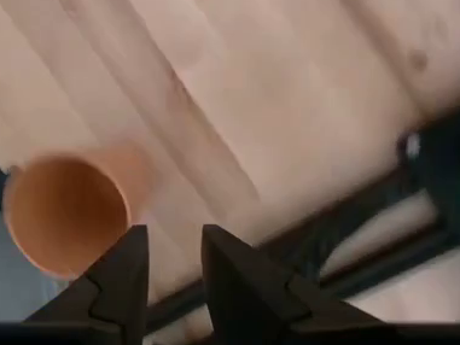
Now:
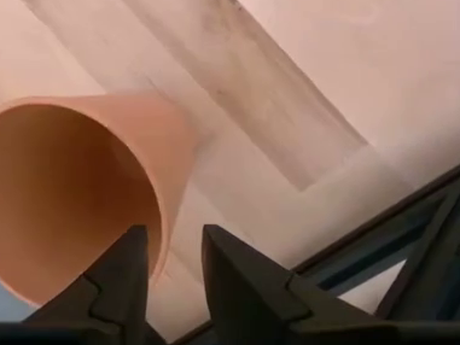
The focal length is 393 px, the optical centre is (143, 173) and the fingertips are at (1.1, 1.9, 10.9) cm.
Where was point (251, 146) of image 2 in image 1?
[188, 186]
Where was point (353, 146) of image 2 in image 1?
[251, 195]
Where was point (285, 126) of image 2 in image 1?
[211, 177]
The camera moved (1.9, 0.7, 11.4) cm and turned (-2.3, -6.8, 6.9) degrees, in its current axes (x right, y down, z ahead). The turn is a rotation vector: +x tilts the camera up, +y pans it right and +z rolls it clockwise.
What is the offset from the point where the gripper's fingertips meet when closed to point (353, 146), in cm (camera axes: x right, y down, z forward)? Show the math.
Match in image 1: (251, 195)
Lens distortion: small
Corrected for the turn = (251, 195) rotated by (2.3, 6.8, -6.9) degrees = (304, 163)
Disparity in x = 304 - 353 = -49 px
Pixels from centre = 304 - 143 = 161 px
Depth = (focal length * move right - pixels from centre * move ahead) / disparity = (393 * 1.9 - 161 * 11.4) / (-49) = (746.7 - 1835.4) / (-49) = -1088.7 / (-49) = 22.2 cm
Right of the camera = (x - centre x) * depth / focal length = (353 - 143) * 22.2 / 393 = 11.9 cm
Down from the camera = (y - centre y) * depth / focal length = (146 - 173) * 22.2 / 393 = -1.5 cm
Offset = (right, down, depth) - fingertips = (11.9, -1.5, 22.2) - (1.1, 1.9, 10.9) = (10.8, -3.4, 11.3) cm
Between the fingers? no
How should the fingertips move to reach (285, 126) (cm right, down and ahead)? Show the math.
Match in image 1: (211, 177)
Lens distortion: small
Corrected for the turn = (211, 177) rotated by (2.3, 6.8, -6.9) degrees = (259, 150)
Disparity in x = 259 - 285 = -26 px
Pixels from centre = 259 - 143 = 116 px
Depth = (focal length * move right - pixels from centre * move ahead) / disparity = (393 * 1.9 - 116 * 11.4) / (-26) = (746.7 - 1322.4) / (-26) = -575.7 / (-26) = 22.1 cm
Right of the camera = (x - centre x) * depth / focal length = (285 - 143) * 22.1 / 393 = 8.0 cm
Down from the camera = (y - centre y) * depth / focal length = (126 - 173) * 22.1 / 393 = -2.6 cm
Offset = (right, down, depth) - fingertips = (8.0, -2.6, 22.1) - (1.1, 1.9, 10.9) = (6.9, -4.5, 11.2) cm
Between the fingers? no
